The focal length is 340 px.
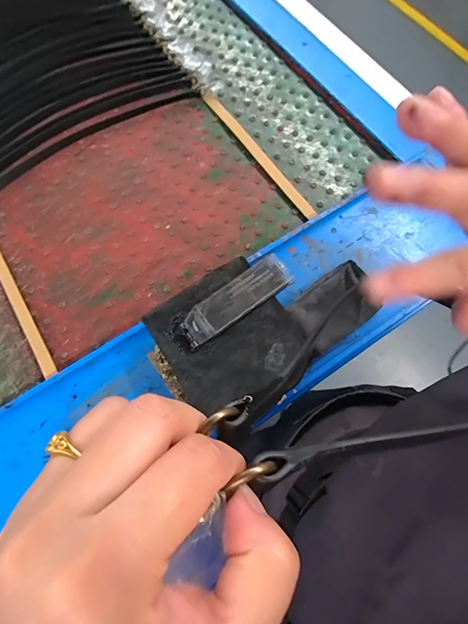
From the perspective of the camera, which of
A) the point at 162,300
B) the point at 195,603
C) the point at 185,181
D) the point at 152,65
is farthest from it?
the point at 152,65

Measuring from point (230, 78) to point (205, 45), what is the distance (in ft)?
0.377

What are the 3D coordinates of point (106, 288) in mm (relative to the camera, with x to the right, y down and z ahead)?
(-202, -37, 536)

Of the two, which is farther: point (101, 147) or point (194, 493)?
point (101, 147)

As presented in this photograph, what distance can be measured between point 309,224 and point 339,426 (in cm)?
31.0

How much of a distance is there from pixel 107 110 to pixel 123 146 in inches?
3.57

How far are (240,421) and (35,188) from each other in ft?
2.129

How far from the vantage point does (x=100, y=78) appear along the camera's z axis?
69.1cm

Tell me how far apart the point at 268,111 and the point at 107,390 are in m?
0.584

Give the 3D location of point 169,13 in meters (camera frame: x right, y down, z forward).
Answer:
(-0.141, -0.655, 0.745)

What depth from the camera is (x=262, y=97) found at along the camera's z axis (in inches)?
26.25

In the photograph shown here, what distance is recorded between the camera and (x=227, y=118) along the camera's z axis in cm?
64.1

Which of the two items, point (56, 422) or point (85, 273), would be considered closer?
point (56, 422)

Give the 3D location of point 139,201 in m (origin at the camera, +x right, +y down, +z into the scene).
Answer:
(-0.163, -0.191, 0.585)

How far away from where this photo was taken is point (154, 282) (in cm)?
53.6

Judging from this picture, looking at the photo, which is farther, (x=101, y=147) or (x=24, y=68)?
(x=24, y=68)

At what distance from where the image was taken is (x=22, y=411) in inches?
17.57

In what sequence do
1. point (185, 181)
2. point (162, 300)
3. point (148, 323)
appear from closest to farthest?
point (148, 323)
point (162, 300)
point (185, 181)

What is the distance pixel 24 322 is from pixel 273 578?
21.31 inches

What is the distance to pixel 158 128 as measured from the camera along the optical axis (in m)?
0.641

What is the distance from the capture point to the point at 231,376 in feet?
1.299

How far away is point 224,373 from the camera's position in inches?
15.65

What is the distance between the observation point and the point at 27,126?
0.654 m
